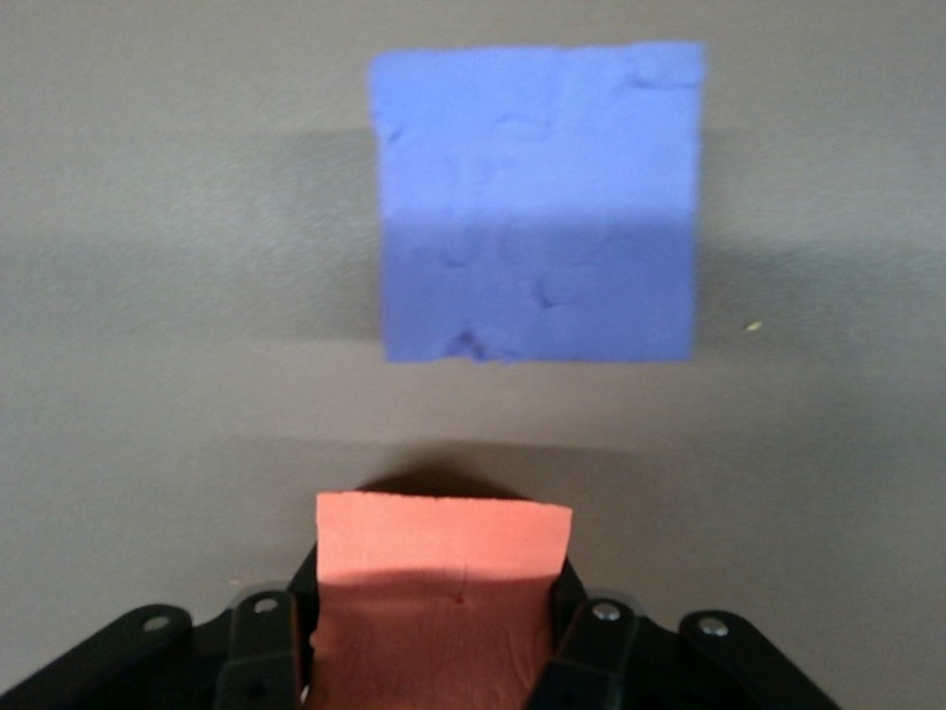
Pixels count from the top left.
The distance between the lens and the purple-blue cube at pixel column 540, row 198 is 109 millimeters.
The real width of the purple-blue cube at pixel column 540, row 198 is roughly 60 millimeters.
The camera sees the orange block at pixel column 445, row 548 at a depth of 131 millimeters.
